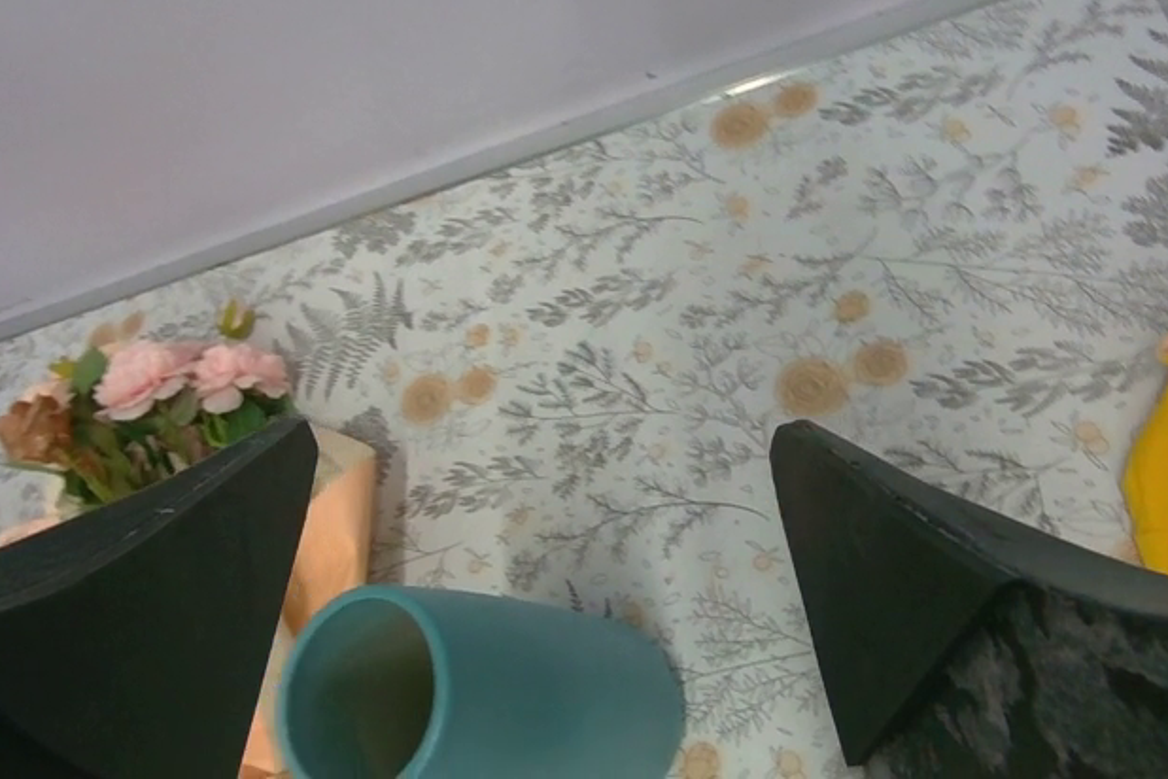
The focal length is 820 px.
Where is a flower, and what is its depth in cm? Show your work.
Position in the image: (813, 386)
Edge pixels: (775, 386), (847, 386)
Size in pixels = 847 − 775 = 72 px
Real size ≈ 4.0 cm
Distance = focal length × real size ÷ size in pixels = 820 × 4.0 ÷ 72 = 45.6 cm
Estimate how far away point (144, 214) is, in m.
0.72
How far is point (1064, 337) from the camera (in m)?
0.42
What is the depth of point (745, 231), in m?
0.53
